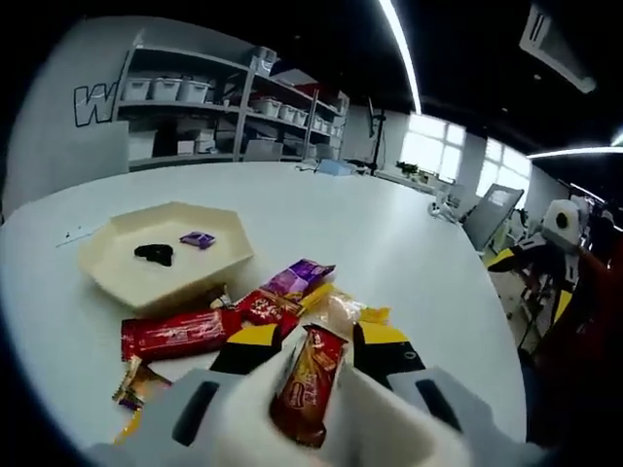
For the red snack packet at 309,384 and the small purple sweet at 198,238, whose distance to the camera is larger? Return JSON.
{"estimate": "small purple sweet"}

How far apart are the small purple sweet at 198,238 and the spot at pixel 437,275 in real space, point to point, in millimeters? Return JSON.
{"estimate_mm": 329}

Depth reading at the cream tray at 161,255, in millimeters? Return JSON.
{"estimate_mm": 168}

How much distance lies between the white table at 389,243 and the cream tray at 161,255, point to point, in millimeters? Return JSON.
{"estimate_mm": 342}

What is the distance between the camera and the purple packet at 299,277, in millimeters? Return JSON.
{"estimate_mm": 181}

